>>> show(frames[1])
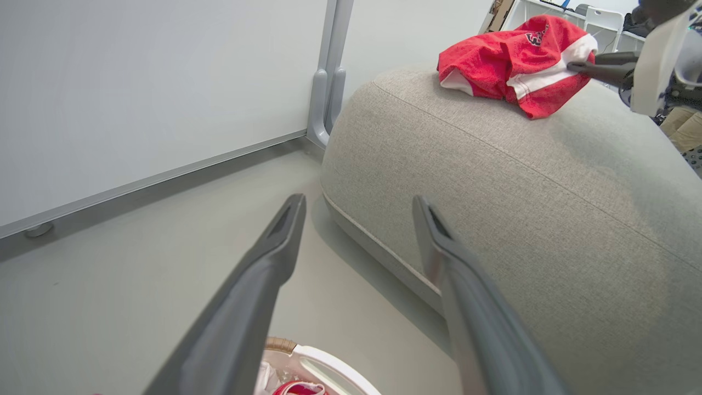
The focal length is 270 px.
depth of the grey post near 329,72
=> 667 mm.
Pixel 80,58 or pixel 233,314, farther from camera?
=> Pixel 80,58.
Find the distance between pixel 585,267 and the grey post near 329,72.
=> 619 mm.
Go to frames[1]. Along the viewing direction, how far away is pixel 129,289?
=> 396 mm.
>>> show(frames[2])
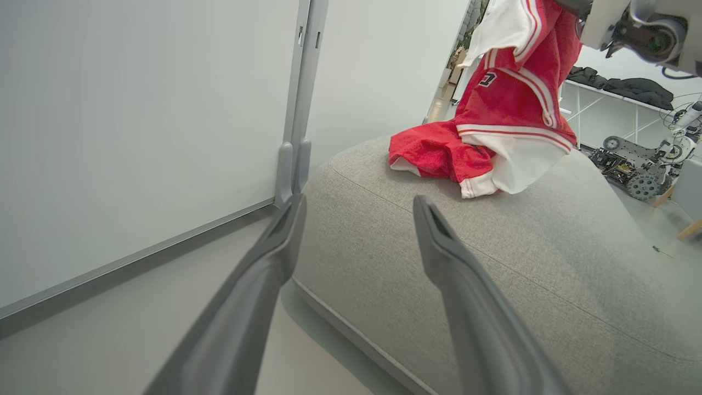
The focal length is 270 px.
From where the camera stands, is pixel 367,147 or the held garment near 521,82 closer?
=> The held garment near 521,82.
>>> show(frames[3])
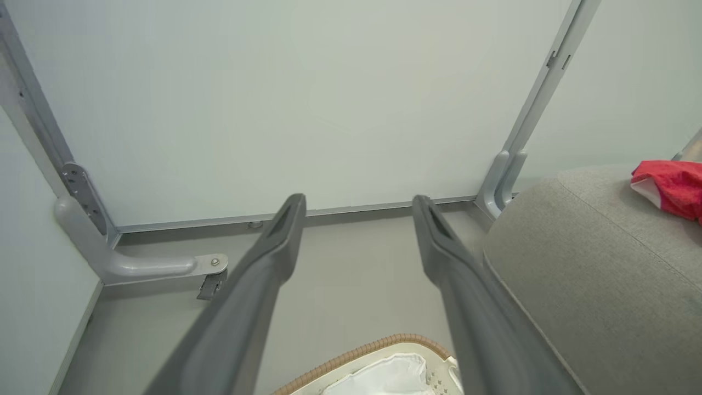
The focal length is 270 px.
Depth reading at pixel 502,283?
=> 519 mm.
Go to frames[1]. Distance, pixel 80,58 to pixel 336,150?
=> 349 mm.
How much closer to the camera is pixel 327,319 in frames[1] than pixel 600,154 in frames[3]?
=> 424 mm.
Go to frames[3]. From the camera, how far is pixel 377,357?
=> 381 mm.
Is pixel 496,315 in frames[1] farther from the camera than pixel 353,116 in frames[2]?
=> No.
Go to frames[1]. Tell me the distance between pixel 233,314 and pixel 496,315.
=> 62 mm.
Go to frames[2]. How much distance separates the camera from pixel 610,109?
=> 2874 mm.
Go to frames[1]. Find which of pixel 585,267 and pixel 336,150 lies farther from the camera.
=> Pixel 336,150.
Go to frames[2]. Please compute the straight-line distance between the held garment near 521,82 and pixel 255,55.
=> 446 mm.
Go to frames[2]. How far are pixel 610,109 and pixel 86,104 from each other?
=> 4196 mm.
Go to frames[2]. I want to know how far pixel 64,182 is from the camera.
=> 349 mm.
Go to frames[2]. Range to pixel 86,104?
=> 334 mm.
